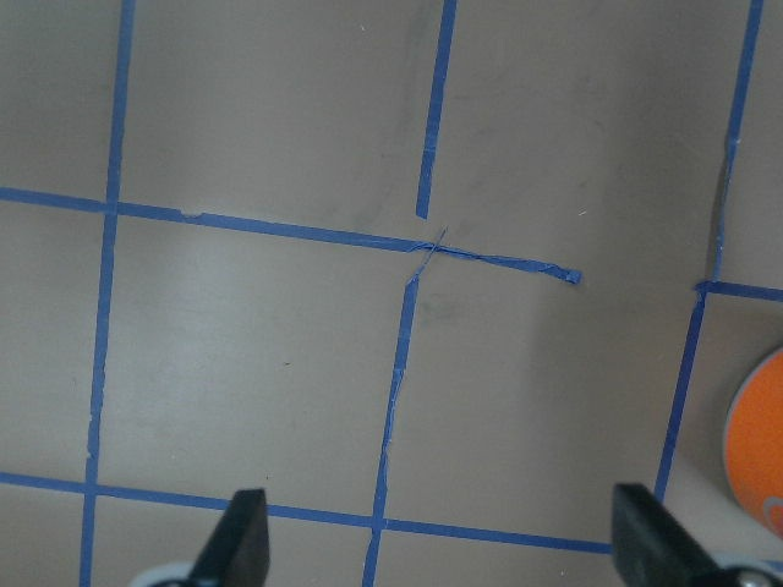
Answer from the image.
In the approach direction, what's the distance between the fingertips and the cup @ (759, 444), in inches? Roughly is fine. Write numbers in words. ten inches
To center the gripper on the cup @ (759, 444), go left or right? right
